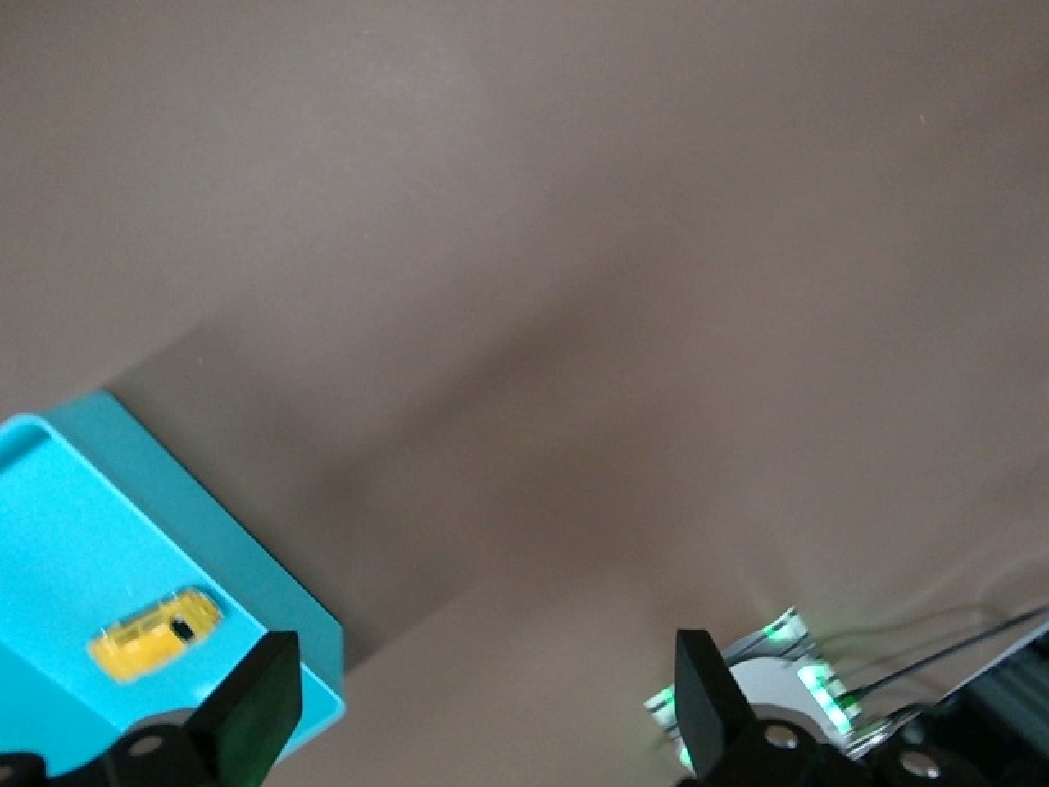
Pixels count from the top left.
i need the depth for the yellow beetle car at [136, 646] ~53.2 centimeters
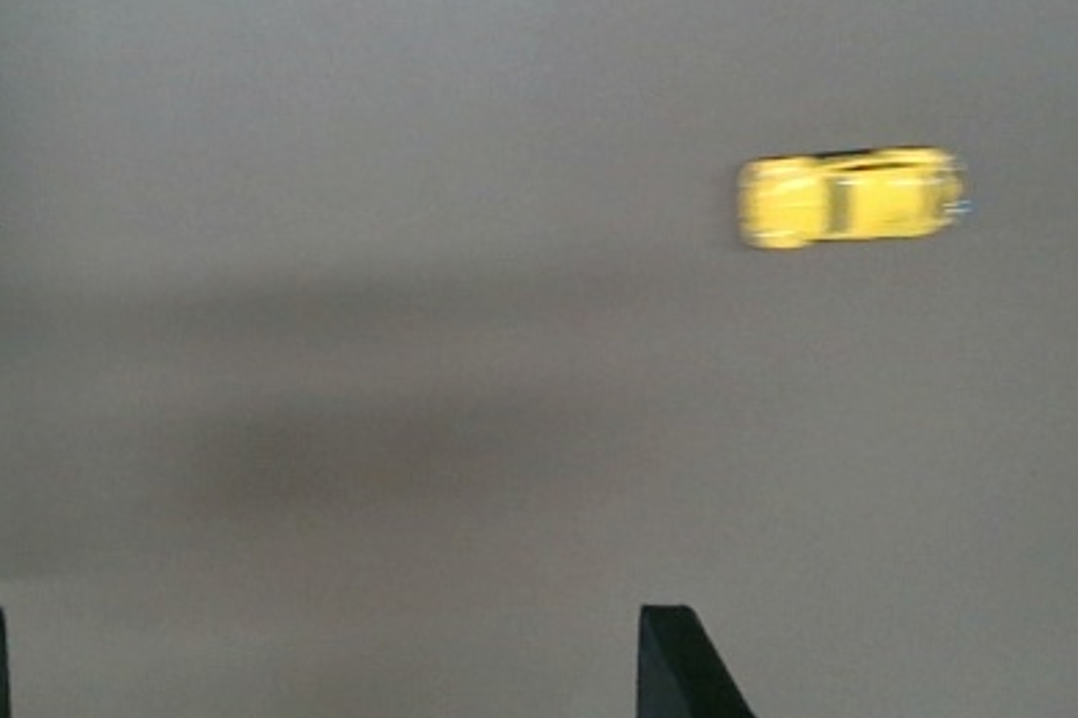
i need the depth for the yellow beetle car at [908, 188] ~54.8 centimeters
